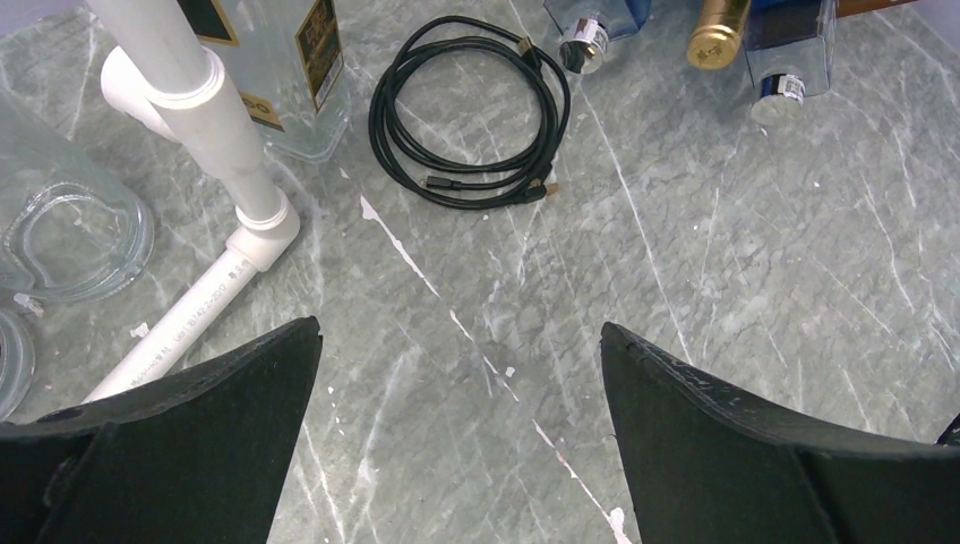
Determine the left-right offset of the silver cap at (584, 36) from the fingertips. (in cm) Number only. Count right as positive.

+7.9

How far ahead, along the approach direction, is the silver cap at (584, 36) from the gripper fingers (cm)? Number only.

27.0

